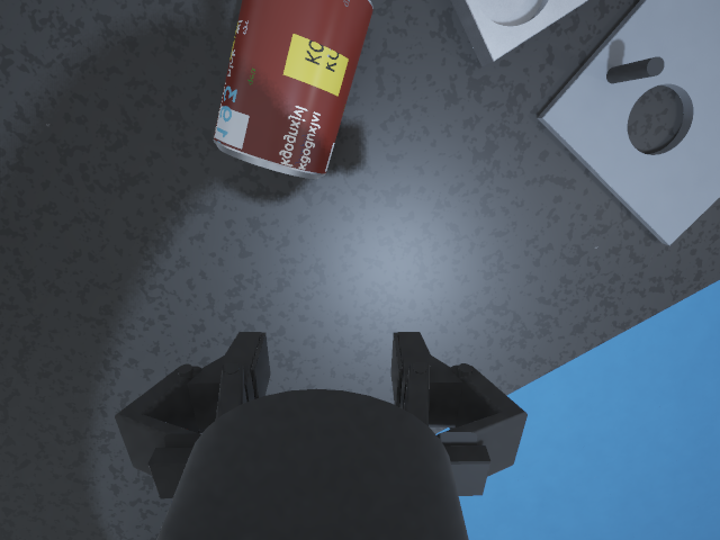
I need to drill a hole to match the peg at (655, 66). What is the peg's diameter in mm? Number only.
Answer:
11
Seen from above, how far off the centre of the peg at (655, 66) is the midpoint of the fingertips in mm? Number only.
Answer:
235
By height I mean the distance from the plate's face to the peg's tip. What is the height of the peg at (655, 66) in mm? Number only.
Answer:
41
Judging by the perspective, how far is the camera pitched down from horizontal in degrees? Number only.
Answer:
72
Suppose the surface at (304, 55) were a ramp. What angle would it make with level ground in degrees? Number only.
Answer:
13
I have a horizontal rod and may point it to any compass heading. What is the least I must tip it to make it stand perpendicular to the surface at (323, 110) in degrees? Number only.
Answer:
46
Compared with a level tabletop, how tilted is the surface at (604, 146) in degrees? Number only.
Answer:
0
